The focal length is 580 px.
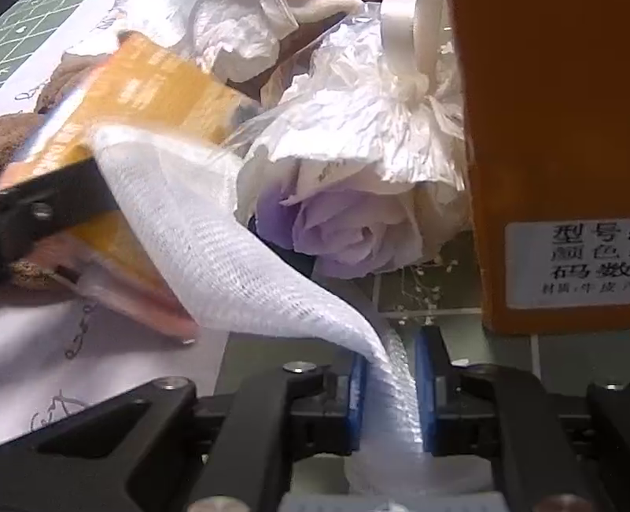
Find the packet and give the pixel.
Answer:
(144, 113)

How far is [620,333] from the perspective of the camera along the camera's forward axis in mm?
156

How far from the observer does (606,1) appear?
0.285 ft

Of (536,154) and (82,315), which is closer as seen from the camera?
(536,154)

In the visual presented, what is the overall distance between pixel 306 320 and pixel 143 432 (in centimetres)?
5.1

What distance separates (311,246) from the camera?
0.536 feet

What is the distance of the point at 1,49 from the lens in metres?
0.512

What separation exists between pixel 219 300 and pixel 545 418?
0.250ft

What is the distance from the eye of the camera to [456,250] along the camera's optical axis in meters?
0.193

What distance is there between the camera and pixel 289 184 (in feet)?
0.507

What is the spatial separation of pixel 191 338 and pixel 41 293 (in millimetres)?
87

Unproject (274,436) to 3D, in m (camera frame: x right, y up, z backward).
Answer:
(-0.006, -0.024, -0.077)

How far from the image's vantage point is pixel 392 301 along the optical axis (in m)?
0.188

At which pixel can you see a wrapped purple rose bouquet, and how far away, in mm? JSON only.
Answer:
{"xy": [356, 176], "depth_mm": 147}

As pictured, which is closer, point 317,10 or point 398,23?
point 398,23

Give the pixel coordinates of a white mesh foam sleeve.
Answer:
(238, 255)

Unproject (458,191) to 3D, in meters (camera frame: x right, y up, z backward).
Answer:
(0.037, 0.016, -0.147)

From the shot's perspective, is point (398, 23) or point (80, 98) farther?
point (80, 98)

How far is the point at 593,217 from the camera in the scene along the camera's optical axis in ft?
0.411

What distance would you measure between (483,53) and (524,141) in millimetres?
22
